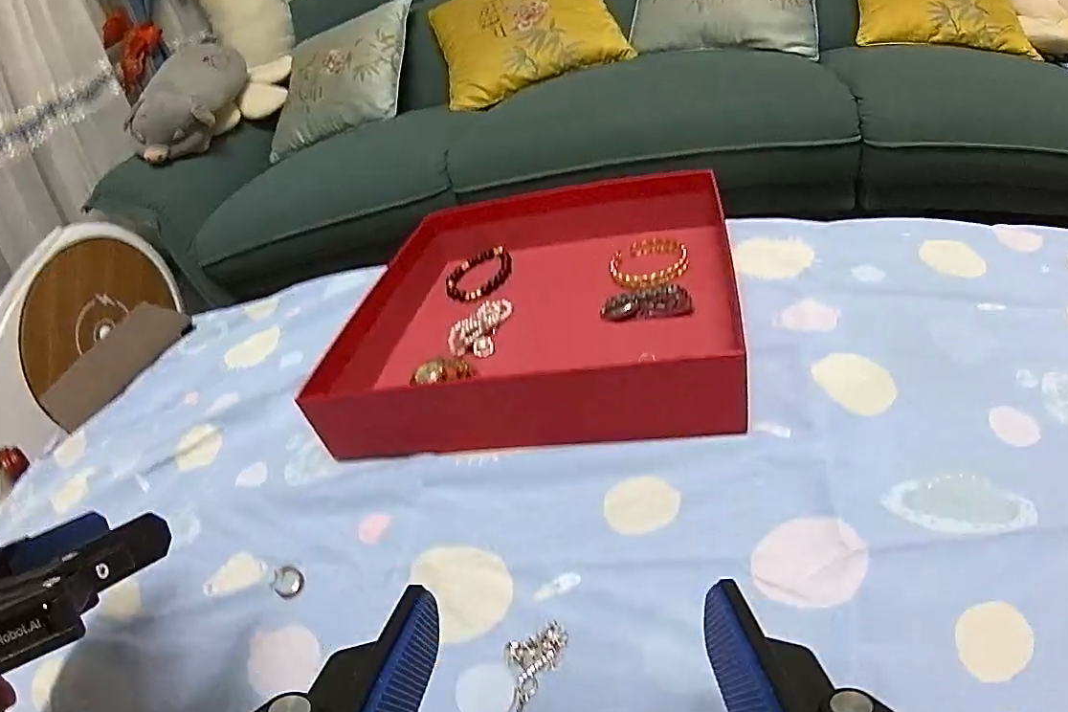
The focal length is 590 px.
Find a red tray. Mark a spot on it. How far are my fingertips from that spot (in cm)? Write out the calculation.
Where the fingertips would meet: at (573, 600), depth ≈ 12.9 cm
Red tray: at (530, 413), depth ≈ 28.3 cm
Ahead = object depth - fingertip depth = 28.3 - 12.9 = 15.4 cm
Right of the fingertips ≈ -1.9 cm
Down from the fingertips ≈ -4.8 cm
Straight-line distance = sqrt(ahead^2 + right^2 + down^2) = sqrt(15.4^2 + (-1.9)^2 + (-4.8)^2) = 16.2 cm
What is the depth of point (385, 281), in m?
0.40
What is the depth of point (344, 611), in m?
0.25
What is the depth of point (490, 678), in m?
0.21
